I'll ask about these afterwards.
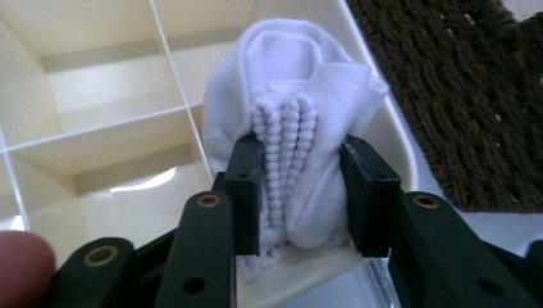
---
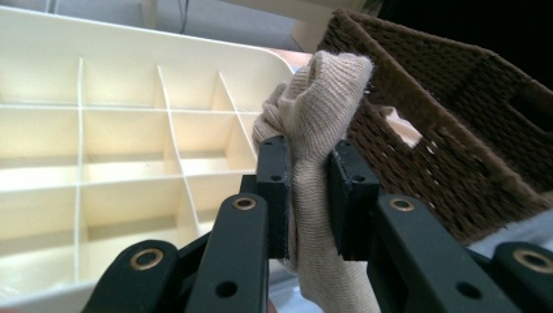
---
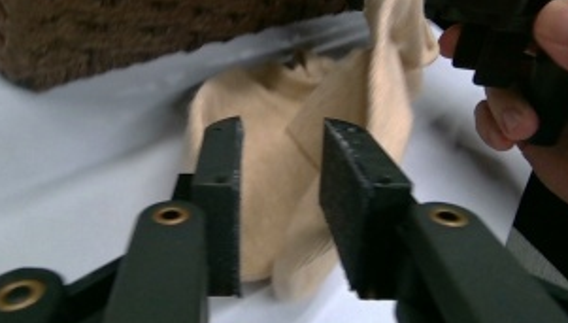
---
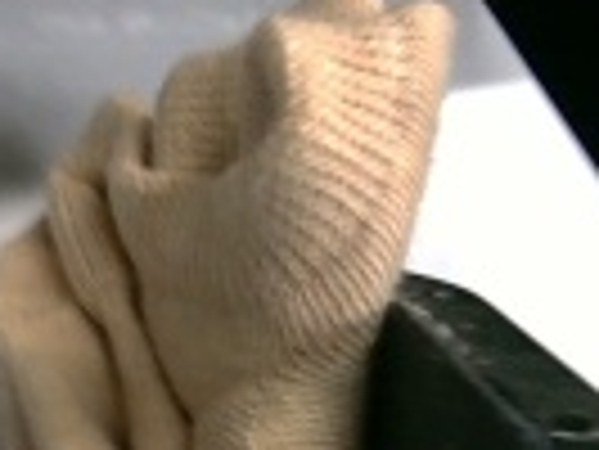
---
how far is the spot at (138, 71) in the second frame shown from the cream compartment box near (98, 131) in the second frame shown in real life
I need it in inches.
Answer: 2.8
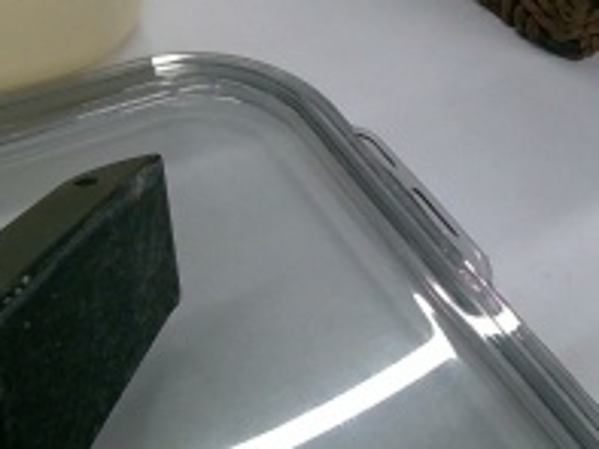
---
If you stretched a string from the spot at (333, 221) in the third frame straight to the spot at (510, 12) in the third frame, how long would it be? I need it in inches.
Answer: 5.4
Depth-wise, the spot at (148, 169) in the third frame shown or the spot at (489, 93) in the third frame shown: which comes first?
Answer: spot at (148, 169) in the third frame shown
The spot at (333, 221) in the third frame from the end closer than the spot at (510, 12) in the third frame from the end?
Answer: yes
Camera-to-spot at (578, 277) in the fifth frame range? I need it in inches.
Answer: 4.8
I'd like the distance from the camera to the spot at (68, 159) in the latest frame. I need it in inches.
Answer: 5.1
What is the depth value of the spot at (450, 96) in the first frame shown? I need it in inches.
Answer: 6.2
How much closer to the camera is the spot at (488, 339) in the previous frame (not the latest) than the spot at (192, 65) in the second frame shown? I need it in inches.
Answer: 7.0
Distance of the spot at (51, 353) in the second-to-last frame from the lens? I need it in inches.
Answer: 3.8
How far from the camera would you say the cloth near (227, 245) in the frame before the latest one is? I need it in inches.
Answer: 3.6
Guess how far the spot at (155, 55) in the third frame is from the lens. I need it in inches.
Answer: 6.9
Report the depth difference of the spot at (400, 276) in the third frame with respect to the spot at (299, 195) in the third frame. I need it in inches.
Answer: -3.2
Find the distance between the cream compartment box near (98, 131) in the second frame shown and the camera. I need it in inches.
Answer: 8.1
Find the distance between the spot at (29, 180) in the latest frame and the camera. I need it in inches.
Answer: 5.0
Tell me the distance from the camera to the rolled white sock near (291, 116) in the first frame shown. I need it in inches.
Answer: 3.3
